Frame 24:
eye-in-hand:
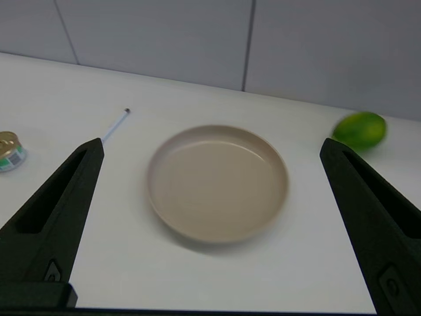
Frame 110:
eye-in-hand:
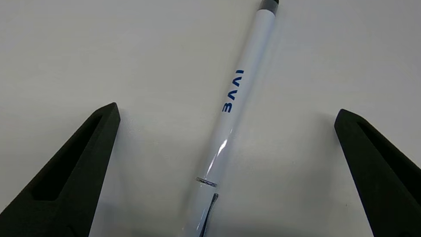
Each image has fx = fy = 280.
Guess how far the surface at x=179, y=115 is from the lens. 0.148 m
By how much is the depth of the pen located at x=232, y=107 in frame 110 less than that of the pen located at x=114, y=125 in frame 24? 0.380 m
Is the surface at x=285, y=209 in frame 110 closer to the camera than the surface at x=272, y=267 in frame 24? yes
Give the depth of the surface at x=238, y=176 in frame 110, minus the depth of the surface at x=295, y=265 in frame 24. -0.219 m
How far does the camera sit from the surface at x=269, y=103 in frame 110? 0.153 m
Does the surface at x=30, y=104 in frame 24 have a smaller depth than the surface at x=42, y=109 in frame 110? no
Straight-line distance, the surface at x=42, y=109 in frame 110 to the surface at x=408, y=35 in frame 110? 0.208 m
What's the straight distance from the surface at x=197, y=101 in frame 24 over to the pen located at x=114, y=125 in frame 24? 0.172 m
